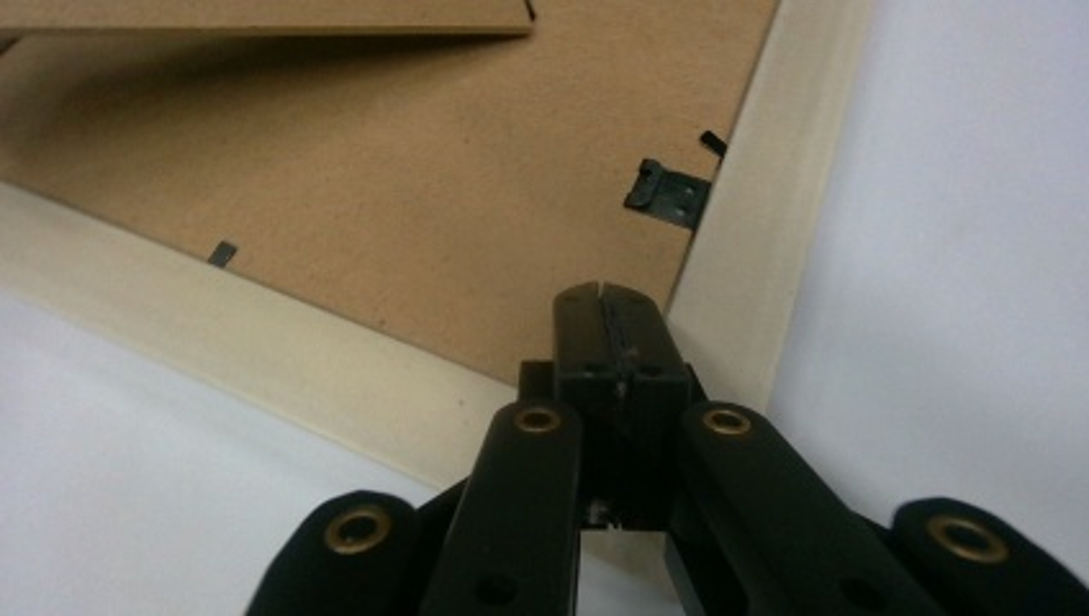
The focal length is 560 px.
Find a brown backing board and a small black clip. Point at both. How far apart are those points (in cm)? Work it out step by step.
Brown backing board: at (386, 193), depth ≈ 15.4 cm
Small black clip: at (669, 193), depth ≈ 14.4 cm
Gap in the image plane ≈ 7.6 cm
Depth gap = 15.4 − 14.4 = 1.0 cm
Distance = √(gap in the image plane² + depth gap²) = √(7.6² + 1.0²) = 7.7 cm
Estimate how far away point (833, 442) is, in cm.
11.9
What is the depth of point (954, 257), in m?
0.136
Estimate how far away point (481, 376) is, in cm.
11.5
